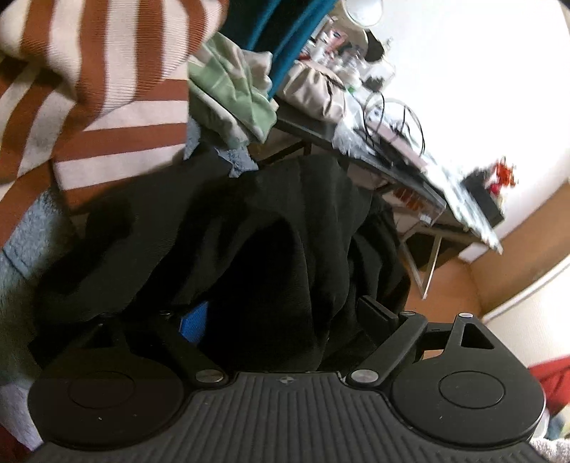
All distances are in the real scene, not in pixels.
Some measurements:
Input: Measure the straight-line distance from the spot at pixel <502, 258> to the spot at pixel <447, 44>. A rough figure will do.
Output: It's about 2.93m.
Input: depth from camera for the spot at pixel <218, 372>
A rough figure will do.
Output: Roughly 0.06m.
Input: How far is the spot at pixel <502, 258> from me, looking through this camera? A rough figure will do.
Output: The spot at pixel <502, 258> sits about 2.55m away.
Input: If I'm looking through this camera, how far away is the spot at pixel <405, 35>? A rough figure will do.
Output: It's roughly 0.80m from the lens.
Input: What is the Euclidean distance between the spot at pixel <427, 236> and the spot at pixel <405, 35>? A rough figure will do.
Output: Estimated: 1.60m.
